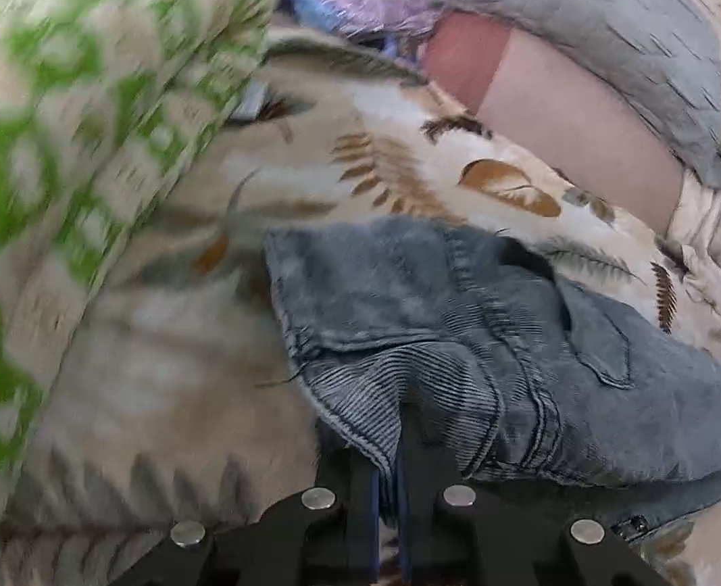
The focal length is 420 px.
Estimate how far the spot at [93, 73] lies from the green-patterned quilt @ [42, 128] in the physical scene. (Unit: cm)
3.8
need distance the leaf-print blanket @ [413, 169] to the spot at [48, 360]
(Unit: cm)
35.4
Find the depth of the leaf-print blanket @ [413, 169]. (Unit: cm)
40.0
please estimate depth for the spot at [675, 169]
(Unit: cm)
55.4
How far is the spot at [99, 9] from the spot at [474, 218], in cm?
34.7
farther from camera: the spot at [690, 233] or the spot at [99, 9]?
spot at [690, 233]
How far is the spot at [152, 519] from where the picture was taken, in cm?
13.4
Would you say the green-patterned quilt @ [42, 128] is behind the spot at [93, 73], depth-wise, from the camera's view?
no
